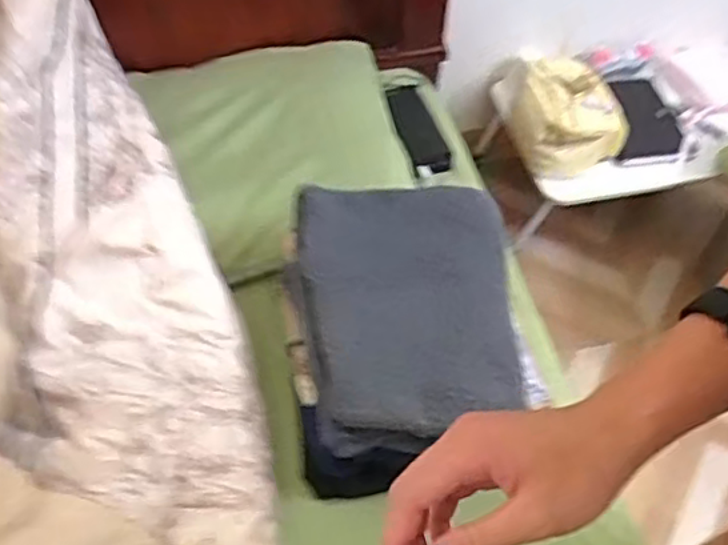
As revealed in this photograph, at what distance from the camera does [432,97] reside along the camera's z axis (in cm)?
149.0

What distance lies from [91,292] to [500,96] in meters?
1.181

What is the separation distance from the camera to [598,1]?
1687 mm

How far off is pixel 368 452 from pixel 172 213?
1.427 ft

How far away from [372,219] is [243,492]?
1.169ft

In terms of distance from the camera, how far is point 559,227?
1.729 m

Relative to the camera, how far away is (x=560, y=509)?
0.386m

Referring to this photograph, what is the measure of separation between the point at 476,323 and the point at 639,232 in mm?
1053

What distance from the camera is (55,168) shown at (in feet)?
3.229

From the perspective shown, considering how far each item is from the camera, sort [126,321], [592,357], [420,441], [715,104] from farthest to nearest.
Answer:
[715,104] → [592,357] → [126,321] → [420,441]

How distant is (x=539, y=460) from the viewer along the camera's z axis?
15.66 inches

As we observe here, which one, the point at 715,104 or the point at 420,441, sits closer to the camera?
the point at 420,441

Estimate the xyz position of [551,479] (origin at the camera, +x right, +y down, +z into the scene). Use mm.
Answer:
(98, 107, 390)

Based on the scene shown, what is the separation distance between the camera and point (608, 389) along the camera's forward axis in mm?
428

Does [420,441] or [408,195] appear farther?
[408,195]

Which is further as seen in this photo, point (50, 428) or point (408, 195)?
point (408, 195)

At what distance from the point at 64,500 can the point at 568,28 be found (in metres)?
1.394

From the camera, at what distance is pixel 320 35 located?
160.7 cm

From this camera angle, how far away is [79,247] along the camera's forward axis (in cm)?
96.3

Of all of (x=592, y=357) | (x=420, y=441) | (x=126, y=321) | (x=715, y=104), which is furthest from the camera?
(x=715, y=104)

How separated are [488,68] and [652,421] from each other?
1362mm

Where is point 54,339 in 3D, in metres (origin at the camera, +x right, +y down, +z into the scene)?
(-0.363, 0.080, 0.921)

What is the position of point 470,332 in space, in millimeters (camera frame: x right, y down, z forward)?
(123, 70, 877)
